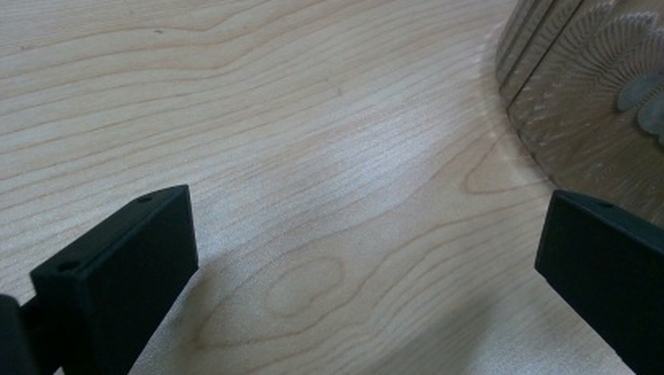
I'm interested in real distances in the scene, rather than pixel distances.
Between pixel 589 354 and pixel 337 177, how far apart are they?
0.09 metres

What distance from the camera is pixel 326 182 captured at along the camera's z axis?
0.12 meters

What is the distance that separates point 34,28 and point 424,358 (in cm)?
19.0

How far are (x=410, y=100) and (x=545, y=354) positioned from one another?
100 millimetres

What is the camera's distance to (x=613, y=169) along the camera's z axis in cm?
11.0

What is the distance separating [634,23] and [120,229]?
13.5cm

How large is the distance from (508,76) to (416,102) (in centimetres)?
4.0

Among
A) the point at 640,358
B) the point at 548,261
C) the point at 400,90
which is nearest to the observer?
the point at 640,358

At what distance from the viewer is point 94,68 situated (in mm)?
134

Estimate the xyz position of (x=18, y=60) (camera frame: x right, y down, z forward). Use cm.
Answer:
(-11.9, -4.8, 13.2)

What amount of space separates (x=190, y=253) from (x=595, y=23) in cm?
13.2

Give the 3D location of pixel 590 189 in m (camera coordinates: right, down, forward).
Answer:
(0.089, 0.001, 0.119)

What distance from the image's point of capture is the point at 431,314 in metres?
0.10

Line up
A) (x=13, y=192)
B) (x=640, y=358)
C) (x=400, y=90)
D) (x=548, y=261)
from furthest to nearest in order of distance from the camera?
(x=400, y=90), (x=13, y=192), (x=548, y=261), (x=640, y=358)

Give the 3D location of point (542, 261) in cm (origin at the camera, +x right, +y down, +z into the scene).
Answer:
(5.3, 1.9, 8.7)

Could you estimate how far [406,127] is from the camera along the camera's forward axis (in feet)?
0.45

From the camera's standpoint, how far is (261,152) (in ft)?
0.41

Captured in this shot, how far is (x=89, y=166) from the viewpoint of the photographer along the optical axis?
114mm

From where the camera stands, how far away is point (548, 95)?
122 millimetres

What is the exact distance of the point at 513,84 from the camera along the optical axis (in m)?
0.14

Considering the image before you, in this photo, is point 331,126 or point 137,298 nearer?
point 137,298

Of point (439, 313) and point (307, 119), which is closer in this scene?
point (439, 313)

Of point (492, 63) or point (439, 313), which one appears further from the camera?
point (492, 63)
